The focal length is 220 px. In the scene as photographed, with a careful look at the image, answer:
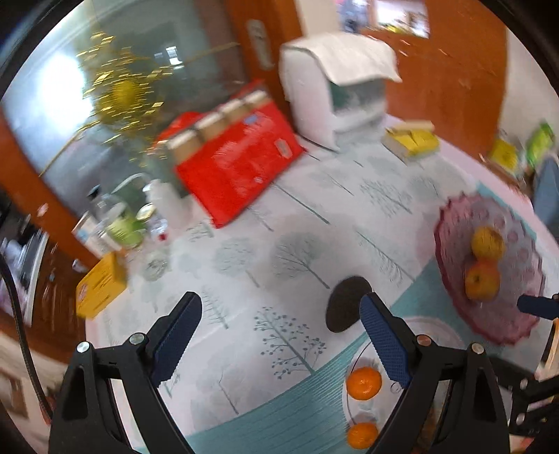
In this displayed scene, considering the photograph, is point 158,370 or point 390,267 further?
point 390,267

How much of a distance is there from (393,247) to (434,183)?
0.724 feet

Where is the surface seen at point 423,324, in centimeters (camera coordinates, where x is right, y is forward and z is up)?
(21.5, 24.4, -13.0)

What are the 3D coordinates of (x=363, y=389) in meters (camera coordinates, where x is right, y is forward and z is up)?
(0.102, 0.195, -0.183)

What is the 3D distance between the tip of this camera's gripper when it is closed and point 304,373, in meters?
0.198

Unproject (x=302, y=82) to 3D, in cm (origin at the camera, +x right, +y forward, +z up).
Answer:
(5.4, 38.8, 34.6)

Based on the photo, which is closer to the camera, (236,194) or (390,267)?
(390,267)

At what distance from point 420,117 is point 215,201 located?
2.019 meters

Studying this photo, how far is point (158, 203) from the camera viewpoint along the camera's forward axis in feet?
1.324

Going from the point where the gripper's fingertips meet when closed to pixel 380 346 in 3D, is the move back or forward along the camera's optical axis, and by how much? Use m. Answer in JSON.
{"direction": "back", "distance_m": 0.050}

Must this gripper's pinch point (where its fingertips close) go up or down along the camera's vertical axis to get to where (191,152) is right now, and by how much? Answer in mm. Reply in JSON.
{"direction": "up", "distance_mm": 186}

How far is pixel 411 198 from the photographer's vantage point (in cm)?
37.8

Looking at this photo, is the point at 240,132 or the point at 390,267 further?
the point at 240,132

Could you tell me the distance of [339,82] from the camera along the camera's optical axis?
321 millimetres

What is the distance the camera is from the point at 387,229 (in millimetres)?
352

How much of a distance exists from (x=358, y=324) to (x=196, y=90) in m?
0.602

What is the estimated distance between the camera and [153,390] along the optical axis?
4.6 cm

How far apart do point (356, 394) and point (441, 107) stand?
203.2 centimetres

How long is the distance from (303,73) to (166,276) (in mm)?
520

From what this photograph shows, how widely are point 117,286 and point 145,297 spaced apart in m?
0.094

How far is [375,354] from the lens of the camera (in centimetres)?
24.3

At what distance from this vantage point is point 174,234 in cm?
46.5

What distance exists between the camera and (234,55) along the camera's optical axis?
0.390m

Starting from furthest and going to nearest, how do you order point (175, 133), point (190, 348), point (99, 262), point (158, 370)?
point (99, 262)
point (175, 133)
point (190, 348)
point (158, 370)

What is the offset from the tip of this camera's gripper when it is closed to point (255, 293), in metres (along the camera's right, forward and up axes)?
(-0.037, 0.209, -0.056)

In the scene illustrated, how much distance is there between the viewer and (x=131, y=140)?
15.41 inches

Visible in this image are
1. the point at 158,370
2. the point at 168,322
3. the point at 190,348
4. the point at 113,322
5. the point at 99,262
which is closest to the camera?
the point at 158,370
